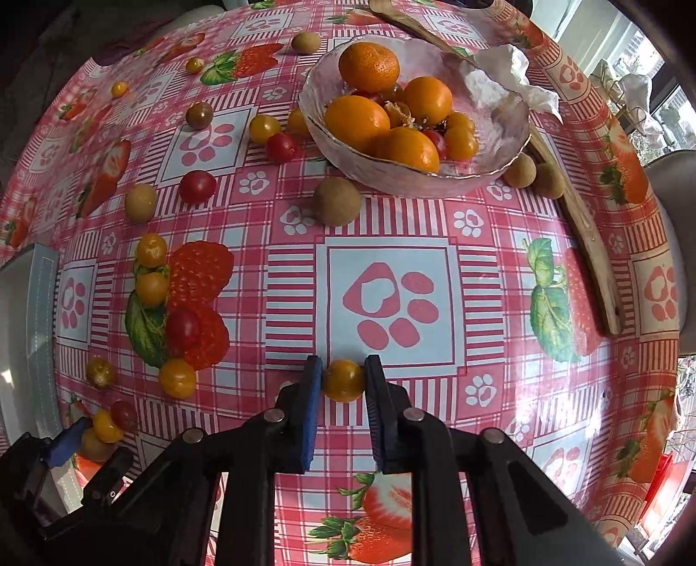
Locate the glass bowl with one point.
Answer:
(348, 148)

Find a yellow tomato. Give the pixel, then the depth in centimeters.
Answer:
[344, 380], 11.4 centimeters

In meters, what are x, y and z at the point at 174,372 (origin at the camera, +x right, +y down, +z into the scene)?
(-0.086, 0.039, 0.116)

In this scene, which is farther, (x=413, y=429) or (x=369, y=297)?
(x=369, y=297)

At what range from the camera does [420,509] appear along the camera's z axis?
4.4cm

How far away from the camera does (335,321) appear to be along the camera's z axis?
0.134 metres

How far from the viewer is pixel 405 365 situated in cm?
12.9

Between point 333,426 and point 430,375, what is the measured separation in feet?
0.183

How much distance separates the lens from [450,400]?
0.125m

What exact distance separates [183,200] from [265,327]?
0.318ft

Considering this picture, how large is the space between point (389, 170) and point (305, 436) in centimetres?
10.1

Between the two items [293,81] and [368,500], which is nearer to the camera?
[368,500]

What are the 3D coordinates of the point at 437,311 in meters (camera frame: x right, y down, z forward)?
(0.050, 0.007, 0.133)

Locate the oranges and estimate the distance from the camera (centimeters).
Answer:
[357, 118], 11.9 centimeters

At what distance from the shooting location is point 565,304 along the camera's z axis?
0.427ft

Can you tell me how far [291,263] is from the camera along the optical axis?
0.140 metres

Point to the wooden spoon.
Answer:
(583, 227)

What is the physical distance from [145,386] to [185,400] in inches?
1.30

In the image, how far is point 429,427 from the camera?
0.233 feet

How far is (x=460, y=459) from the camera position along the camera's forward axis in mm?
65

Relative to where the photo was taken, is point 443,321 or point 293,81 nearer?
point 443,321
